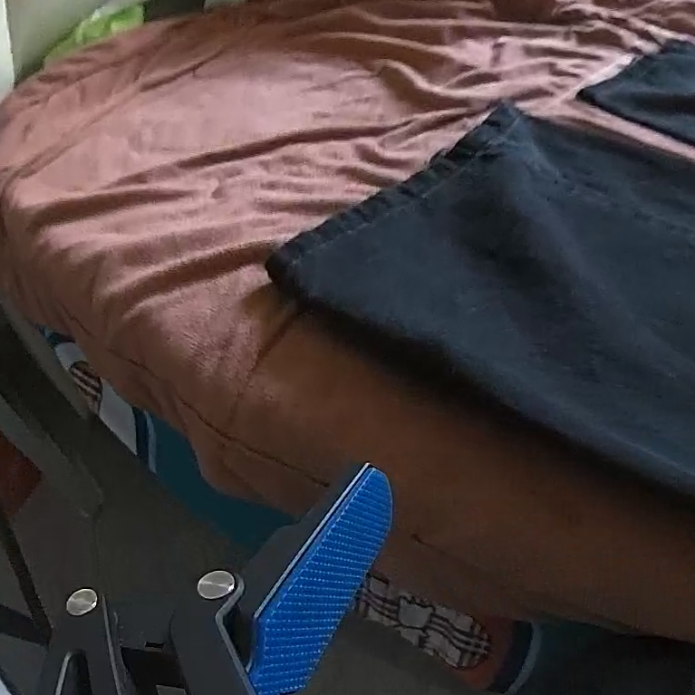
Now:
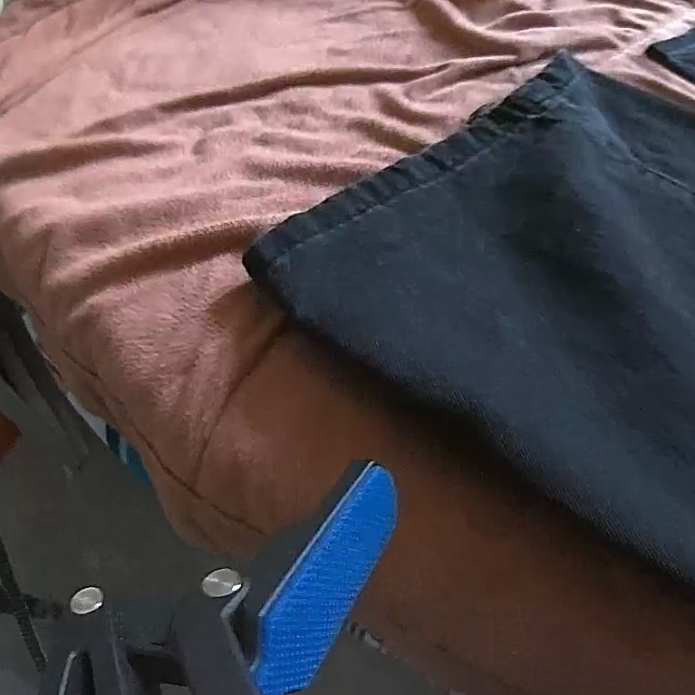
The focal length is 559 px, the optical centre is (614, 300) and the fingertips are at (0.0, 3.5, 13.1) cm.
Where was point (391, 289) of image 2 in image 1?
[378, 279]
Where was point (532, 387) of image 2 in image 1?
[481, 335]
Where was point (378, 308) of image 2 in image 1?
[369, 292]
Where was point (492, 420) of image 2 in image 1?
[458, 358]
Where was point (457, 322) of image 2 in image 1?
[427, 297]
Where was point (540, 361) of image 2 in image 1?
[490, 320]
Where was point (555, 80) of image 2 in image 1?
[498, 124]
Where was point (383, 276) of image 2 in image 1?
[371, 270]
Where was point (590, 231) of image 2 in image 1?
[524, 232]
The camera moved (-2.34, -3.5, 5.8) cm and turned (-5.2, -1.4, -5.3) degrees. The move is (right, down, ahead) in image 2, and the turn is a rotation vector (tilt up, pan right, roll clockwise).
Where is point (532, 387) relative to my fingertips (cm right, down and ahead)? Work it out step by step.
In image 1: (481, 335)
Lens distortion: small
Corrected for the turn = (481, 335) rotated by (5.2, 1.4, 5.3) degrees = (495, 273)
Parallax in y = 273 - 387 = -114 px
Pixels from centre = 273 - 300 = -27 px
Depth = (focal length * move down - pixels from centre * move ahead) / parallax = (559 * (-3.5) - (-27) * 5.8) / (-114) = (-1956.5 - (-156.6)) / (-114) = -1799.9 / (-114) = 15.8 cm
Right of the camera = (x - centre x) * depth / focal length = (532 - 614) * 15.8 / 559 = -2.3 cm
Down from the camera = (y - centre y) * depth / focal length = (387 - 300) * 15.8 / 559 = 2.5 cm
Offset = (right, down, depth) - fingertips = (-2.3, 2.5, 15.8) - (0.0, 3.5, 13.1) = (-2.3, -1.0, 2.7) cm
Between the fingers? no
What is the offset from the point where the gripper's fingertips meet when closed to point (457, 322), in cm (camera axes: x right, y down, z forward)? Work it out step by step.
In image 1: (427, 297)
Lens distortion: small
Corrected for the turn = (427, 297) rotated by (5.2, 1.4, 5.3) degrees = (444, 230)
Parallax in y = 230 - 322 = -92 px
Pixels from centre = 230 - 300 = -70 px
Depth = (focal length * move down - pixels from centre * move ahead) / parallax = (559 * (-3.5) - (-70) * 5.8) / (-92) = (-1956.5 - (-406)) / (-92) = -1550.5 / (-92) = 16.9 cm
Right of the camera: about -4.9 cm
Down from the camera: about 0.7 cm
Offset = (right, down, depth) - fingertips = (-4.9, 0.7, 16.9) - (0.0, 3.5, 13.1) = (-4.9, -2.8, 3.8) cm
Between the fingers? no
